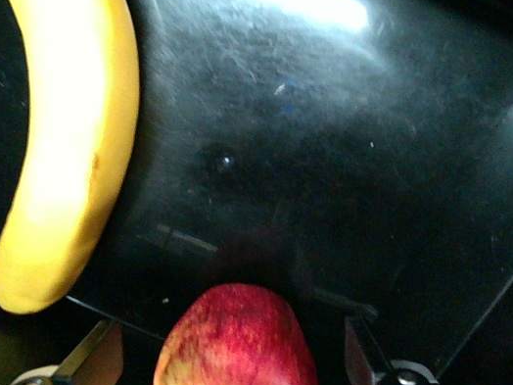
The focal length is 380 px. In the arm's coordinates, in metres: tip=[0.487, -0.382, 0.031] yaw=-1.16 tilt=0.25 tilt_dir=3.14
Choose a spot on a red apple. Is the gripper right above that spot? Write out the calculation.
Red apple: pixel (237, 351)
Going straight down, the gripper lands at: (235, 327)
Offset right in the picture ~ 0.003 m
Offset up in the picture ~ 0.002 m
Picture right, in the arm's axes = (cos(yaw), sin(yaw)) = (cos(-1.16), sin(-1.16)) = (0.399, -0.917)
Picture up, in the arm's axes = (-sin(yaw), cos(yaw)) = (0.917, 0.399)
Move = offset right * picture right + offset up * picture up = 0.003 * (0.399, -0.917) + 0.002 * (0.917, 0.399) = (0.003, -0.002) m
Target = tip + move = (0.487, -0.382) + (0.003, -0.002) = (0.490, -0.384) m
Distance to move = sqrt(0.003**2 + (-0.002)**2) = 0.004 m
Lined up (within 0.02 m)? 0.004 < 0.02, so yes
